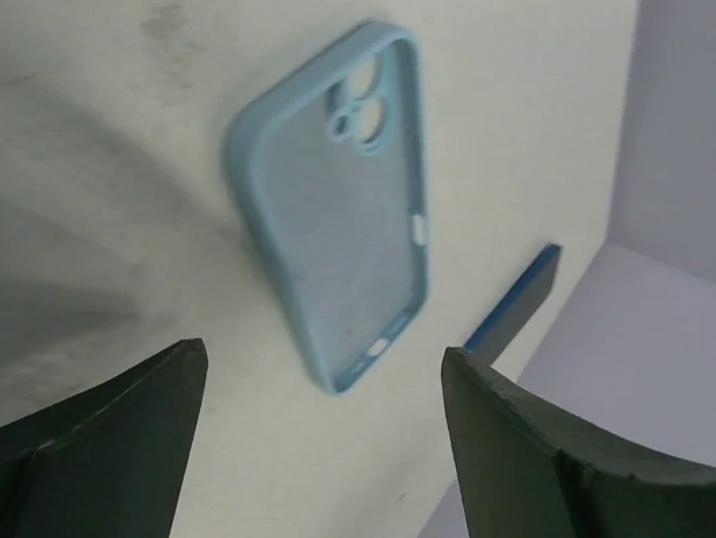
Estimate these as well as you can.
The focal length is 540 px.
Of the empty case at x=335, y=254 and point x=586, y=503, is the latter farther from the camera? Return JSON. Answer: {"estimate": false}
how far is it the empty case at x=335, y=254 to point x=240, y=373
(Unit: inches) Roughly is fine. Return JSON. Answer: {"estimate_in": 2}
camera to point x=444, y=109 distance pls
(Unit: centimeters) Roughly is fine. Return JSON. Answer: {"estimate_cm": 23}
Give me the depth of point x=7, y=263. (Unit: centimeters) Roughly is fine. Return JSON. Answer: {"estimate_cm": 11}
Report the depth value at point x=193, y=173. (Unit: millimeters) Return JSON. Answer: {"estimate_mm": 142}
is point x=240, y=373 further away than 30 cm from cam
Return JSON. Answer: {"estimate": false}
